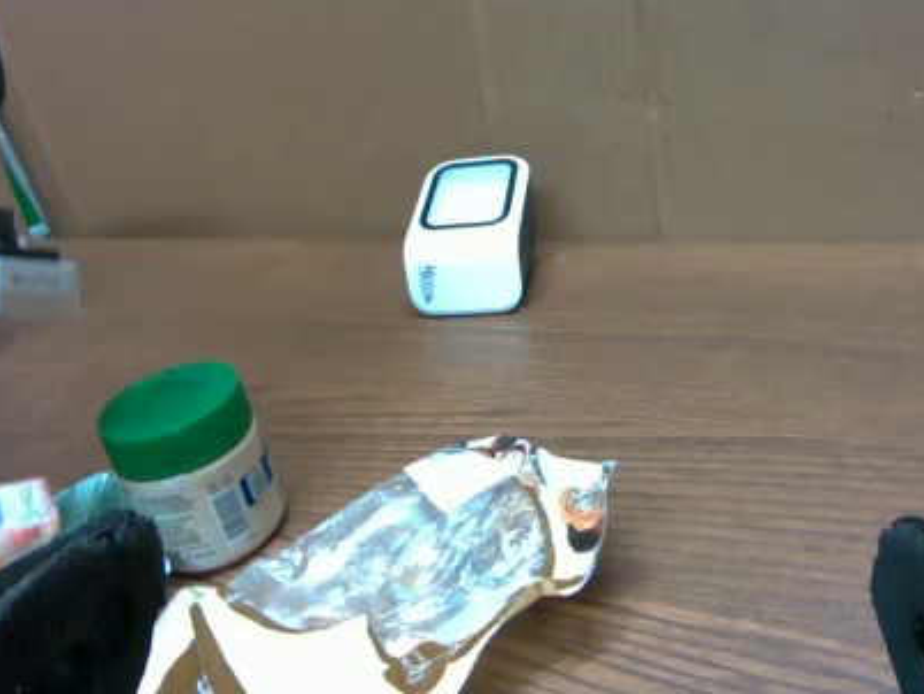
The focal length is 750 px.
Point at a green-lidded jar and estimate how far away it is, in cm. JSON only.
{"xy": [178, 426], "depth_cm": 32.8}
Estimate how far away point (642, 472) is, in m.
0.38
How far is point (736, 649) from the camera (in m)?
0.28
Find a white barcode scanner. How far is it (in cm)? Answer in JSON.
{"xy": [470, 235], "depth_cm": 55.1}
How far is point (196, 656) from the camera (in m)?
0.29
